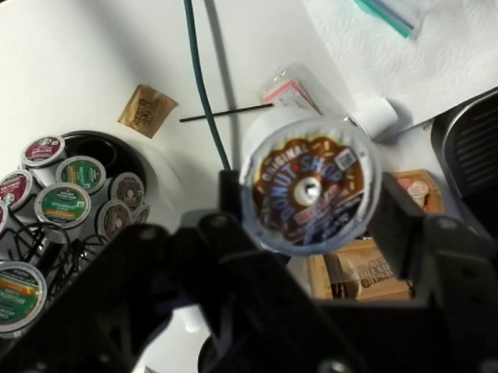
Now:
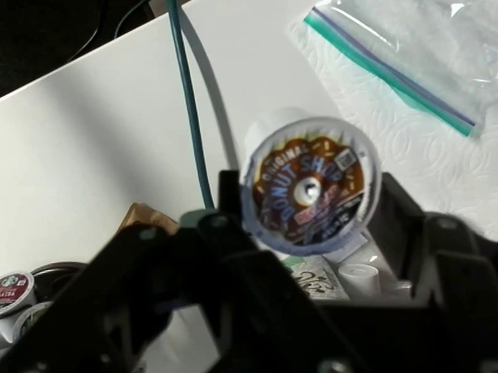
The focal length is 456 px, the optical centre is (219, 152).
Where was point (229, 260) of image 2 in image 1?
on the gripper
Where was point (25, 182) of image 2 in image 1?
[49, 65]
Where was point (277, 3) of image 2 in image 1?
out of view
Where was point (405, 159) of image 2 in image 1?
[357, 54]
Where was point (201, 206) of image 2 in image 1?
[193, 89]
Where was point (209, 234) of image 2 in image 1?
on the gripper
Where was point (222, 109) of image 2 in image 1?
[213, 8]
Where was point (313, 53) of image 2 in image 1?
out of view
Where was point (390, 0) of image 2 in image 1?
out of view
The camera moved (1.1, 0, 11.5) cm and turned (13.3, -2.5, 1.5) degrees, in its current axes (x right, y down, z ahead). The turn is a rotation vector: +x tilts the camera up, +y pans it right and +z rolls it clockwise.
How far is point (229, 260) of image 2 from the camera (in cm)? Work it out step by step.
Match in image 1: it moves with the camera, so can't triangulate
Estimated depth ≈ 10.0 cm
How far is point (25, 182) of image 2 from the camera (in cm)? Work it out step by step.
Match in image 1: (49, 65)
Lens distortion: small
Without the rotation = (49, 65) rotated by (-13.3, 2.5, -1.5) degrees = (73, 176)
Shift in x = 73 - 25 = 48 px
Pixels from centre = 73 - 219 = -146 px
Depth = (focal length × move right - pixels from centre × move ahead) / shift = (456 × 1.1 - (-146) × 11.5) / 48 = (501.6 - (-1679)) / 48 = 2180.6 / 48 = 45.4 cm
